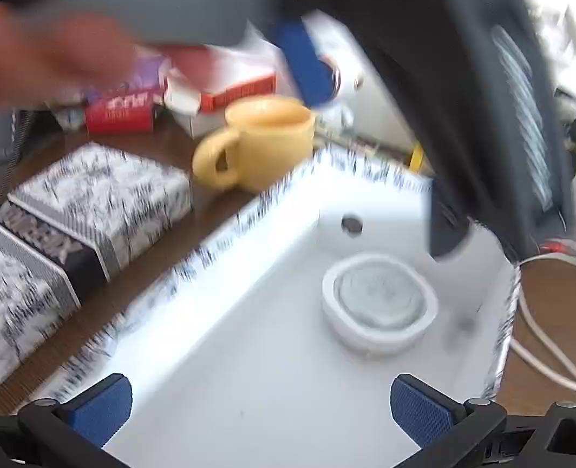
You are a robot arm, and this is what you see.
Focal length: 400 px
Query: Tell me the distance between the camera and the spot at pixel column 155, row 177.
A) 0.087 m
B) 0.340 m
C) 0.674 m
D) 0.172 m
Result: B
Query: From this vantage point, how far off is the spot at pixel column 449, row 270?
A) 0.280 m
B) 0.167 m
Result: A
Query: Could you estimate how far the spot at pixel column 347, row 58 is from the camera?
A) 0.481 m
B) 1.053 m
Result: A
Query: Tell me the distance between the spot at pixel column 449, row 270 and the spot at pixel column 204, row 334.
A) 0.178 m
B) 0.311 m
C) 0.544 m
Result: A
